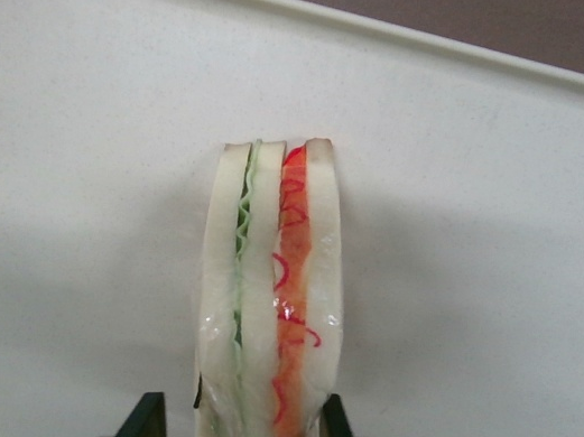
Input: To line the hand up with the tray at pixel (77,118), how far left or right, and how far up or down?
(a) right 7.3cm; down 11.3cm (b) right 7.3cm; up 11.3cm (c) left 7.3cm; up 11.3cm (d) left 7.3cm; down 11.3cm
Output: (c)
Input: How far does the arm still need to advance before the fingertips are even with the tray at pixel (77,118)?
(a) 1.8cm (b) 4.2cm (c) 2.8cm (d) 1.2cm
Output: (b)
